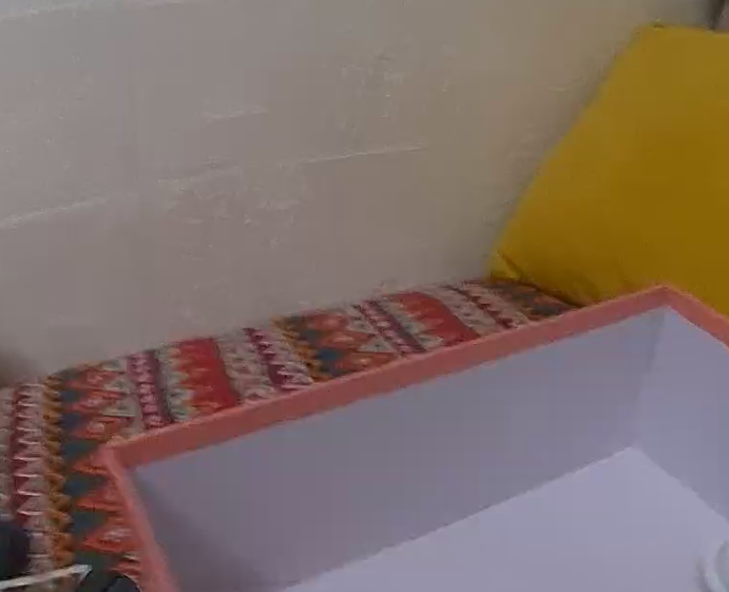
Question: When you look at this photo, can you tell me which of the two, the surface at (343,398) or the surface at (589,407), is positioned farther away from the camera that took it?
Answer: the surface at (589,407)

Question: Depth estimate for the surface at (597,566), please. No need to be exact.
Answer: 323 millimetres

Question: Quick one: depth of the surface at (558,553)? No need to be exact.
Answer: 336 millimetres

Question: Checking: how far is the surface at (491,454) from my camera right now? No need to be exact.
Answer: 351 millimetres

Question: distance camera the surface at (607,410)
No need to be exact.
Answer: 381 millimetres

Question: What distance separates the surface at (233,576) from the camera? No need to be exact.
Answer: 309 millimetres

